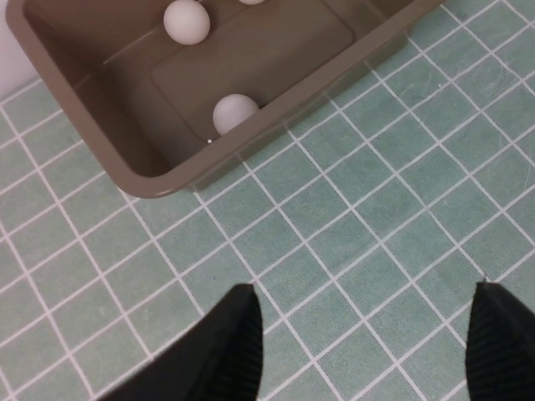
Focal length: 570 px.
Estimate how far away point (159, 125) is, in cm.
49.4
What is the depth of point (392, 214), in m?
0.459
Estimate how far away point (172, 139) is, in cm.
48.8
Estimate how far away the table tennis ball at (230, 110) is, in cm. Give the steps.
Real span ≈ 3.6 cm
Edge pixels: (213, 123), (249, 98)
Span in pixels = √((249 - 213)² + (123 - 98)²) = 44 px
Distance from the camera = focal length × real span / span in pixels = 570 × 3.6 / 44 = 46.6 cm
